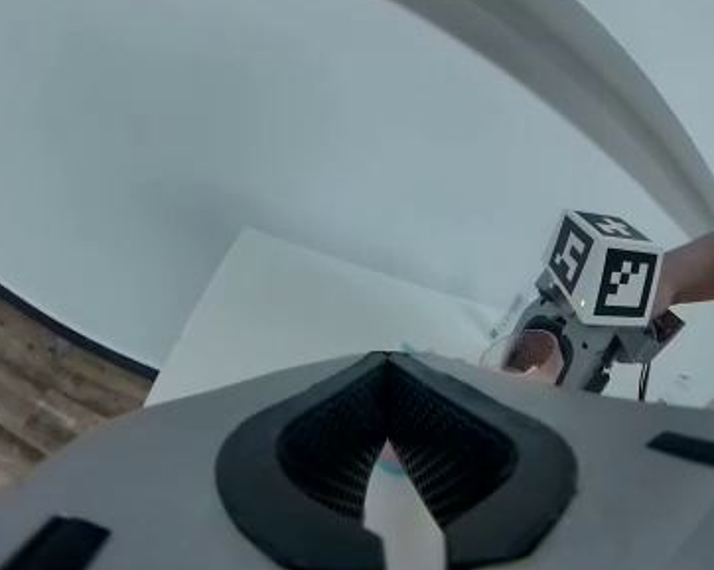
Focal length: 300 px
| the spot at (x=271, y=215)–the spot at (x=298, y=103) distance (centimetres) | 26.5 |
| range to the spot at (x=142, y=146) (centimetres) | 56.9 |
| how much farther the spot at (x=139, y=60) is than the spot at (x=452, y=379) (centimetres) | 36.7 |
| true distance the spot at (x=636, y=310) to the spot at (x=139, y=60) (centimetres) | 90.8 |
